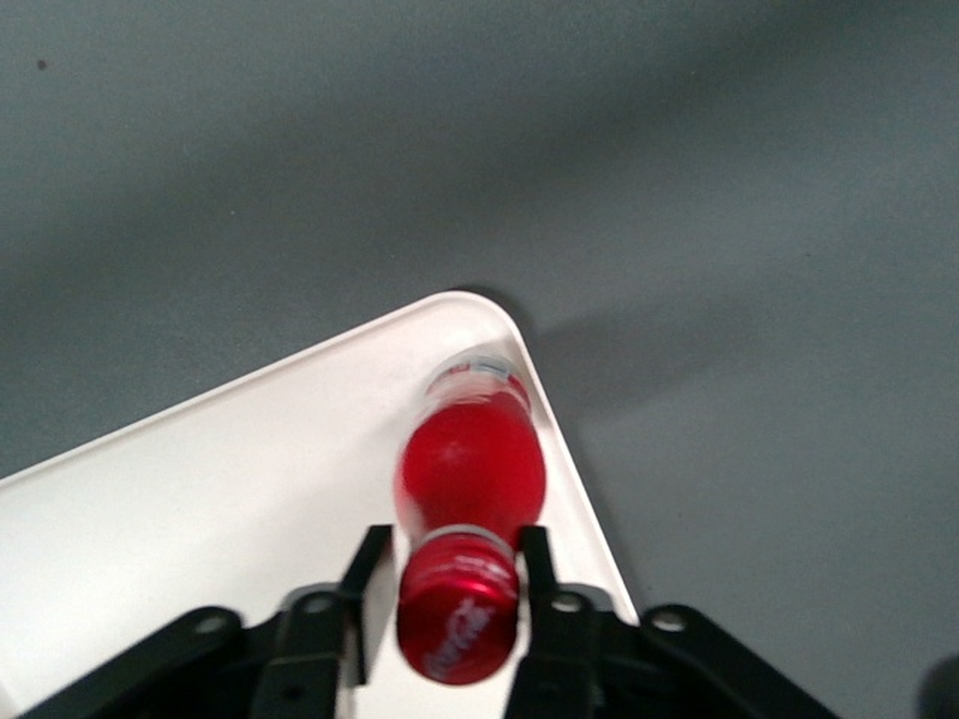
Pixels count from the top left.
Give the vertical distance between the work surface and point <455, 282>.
It's 0 mm up.

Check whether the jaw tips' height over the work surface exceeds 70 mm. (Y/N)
Y

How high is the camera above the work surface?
The camera is at 296 mm.

